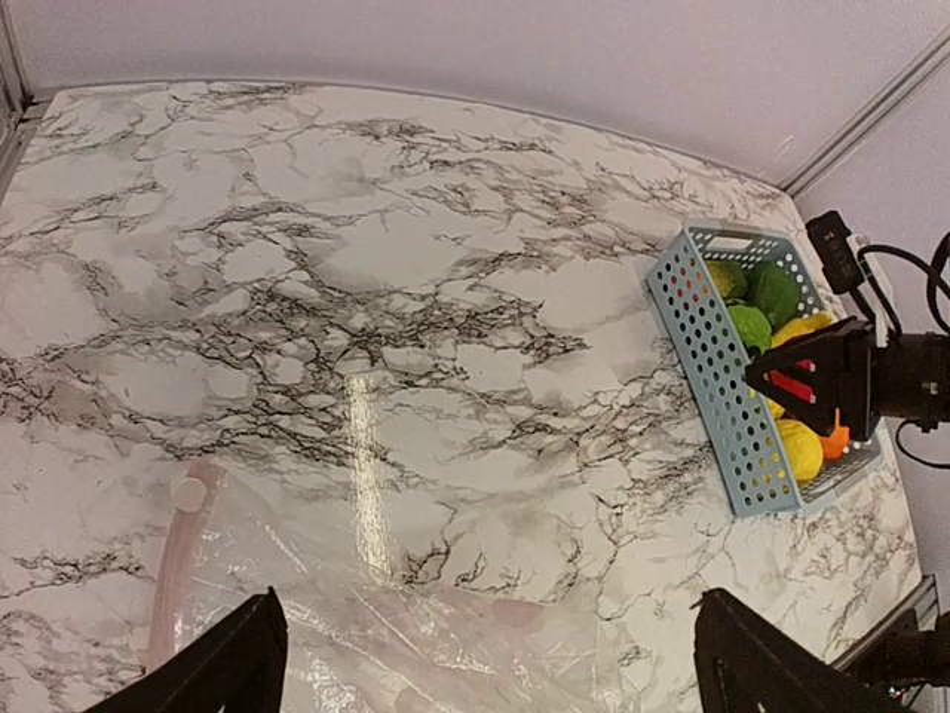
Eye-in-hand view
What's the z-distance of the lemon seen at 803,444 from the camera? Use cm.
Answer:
39.8 centimeters
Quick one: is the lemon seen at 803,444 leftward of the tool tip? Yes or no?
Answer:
no
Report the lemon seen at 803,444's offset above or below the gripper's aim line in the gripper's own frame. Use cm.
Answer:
down by 14.5 centimeters
